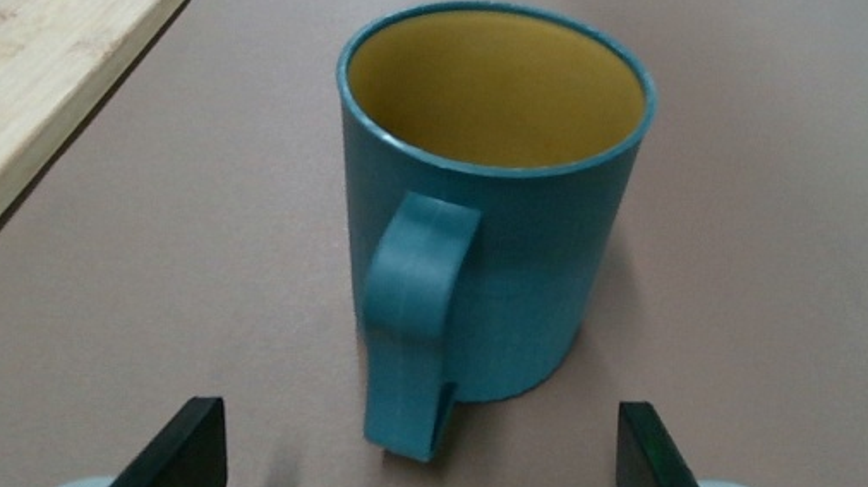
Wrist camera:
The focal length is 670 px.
In the comparison of the cutting board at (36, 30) and the cup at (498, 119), the gripper's nearest is the cup.
